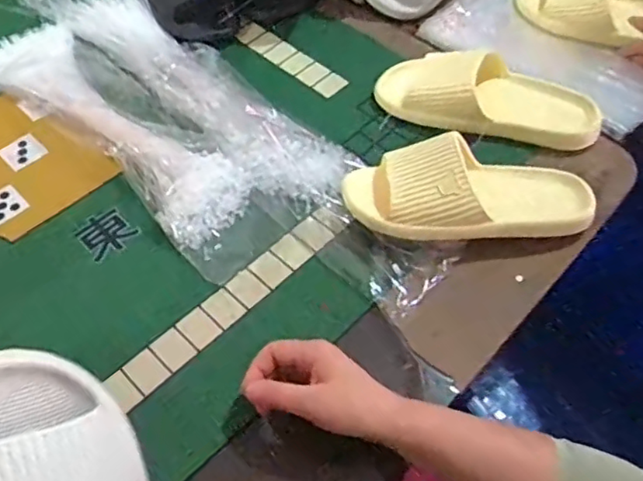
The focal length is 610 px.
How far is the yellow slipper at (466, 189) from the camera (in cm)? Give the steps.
Edges: (341, 189), (593, 190)
True span across the view ≈ 25.3 cm
Apparent span = sqrt((593 - 341)^2 + (190 - 189)^2) = 252 px
Depth = focal length * true span / apparent span = 610 * 25.3 / 252 = 61.2 cm
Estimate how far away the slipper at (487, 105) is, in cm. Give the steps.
Edges: (377, 79), (602, 119)
True span across the view ≈ 26.6 cm
Apparent span = sqrt((602 - 377)^2 + (119 - 79)^2) = 229 px
Depth = focal length * true span / apparent span = 610 * 26.6 / 229 = 70.9 cm
